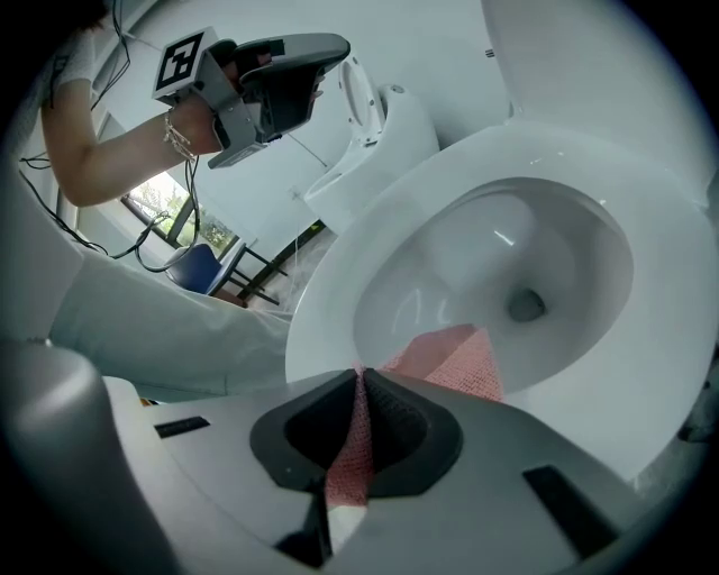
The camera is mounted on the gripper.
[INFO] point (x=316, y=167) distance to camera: 1157 mm
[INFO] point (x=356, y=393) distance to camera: 98 mm
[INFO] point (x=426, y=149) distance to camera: 546 mm
